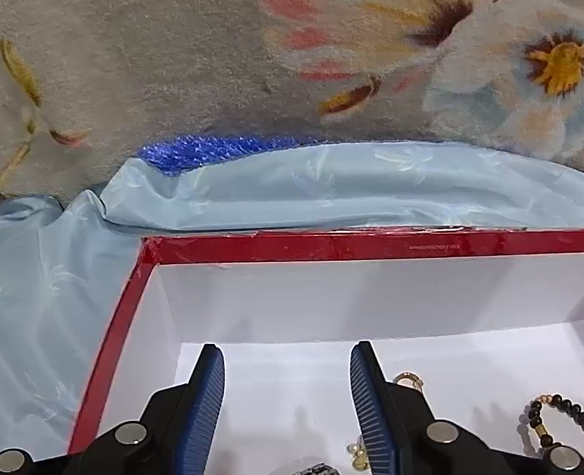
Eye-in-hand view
Which is farther away in this picture, point (81, 414) or point (270, 147)? Point (270, 147) is more distant.
So how far away from us is point (565, 224) in this picture in cm? I'd say 32.7 cm.
What's the camera depth reading for point (318, 193) in cm? 35.1 cm or so.
Compute the depth of point (454, 325) in camera coordinates. Report lengths in cm. It's 26.8 cm away.
